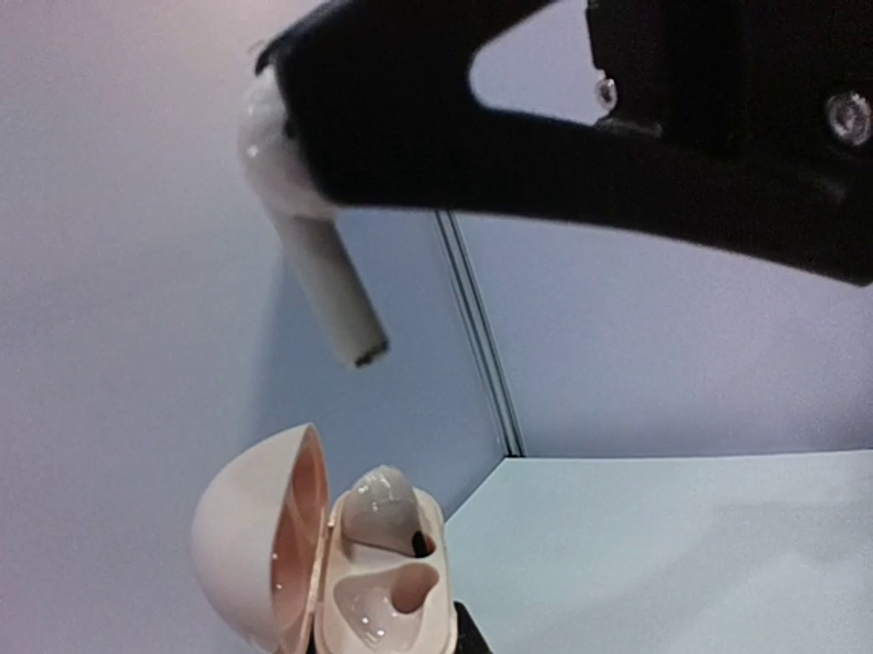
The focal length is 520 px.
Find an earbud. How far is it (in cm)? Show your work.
Position in the image: (380, 511)
Opposite edges: (342, 524), (420, 508)
Size in the image = √((420 − 342)² + (524 − 508)²) = 80 px
Real size ≈ 1.3 cm
Depth = focal length × real size ÷ size in the image = 520 × 1.3 ÷ 80 = 8.4 cm
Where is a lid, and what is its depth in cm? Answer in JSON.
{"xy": [261, 511], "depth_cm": 6.9}
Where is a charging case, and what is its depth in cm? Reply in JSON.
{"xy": [279, 572], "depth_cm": 6.8}
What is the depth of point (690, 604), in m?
0.437
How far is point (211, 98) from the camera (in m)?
0.552
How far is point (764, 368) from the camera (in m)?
0.612
